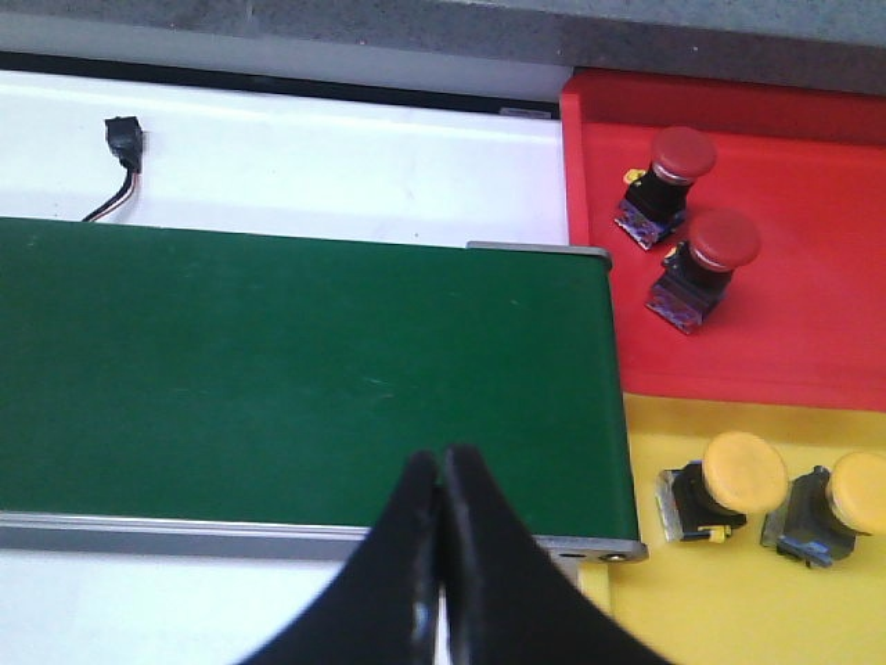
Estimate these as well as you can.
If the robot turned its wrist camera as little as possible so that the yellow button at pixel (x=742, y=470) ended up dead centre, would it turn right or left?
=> right
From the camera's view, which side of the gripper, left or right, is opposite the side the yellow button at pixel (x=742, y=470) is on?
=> left
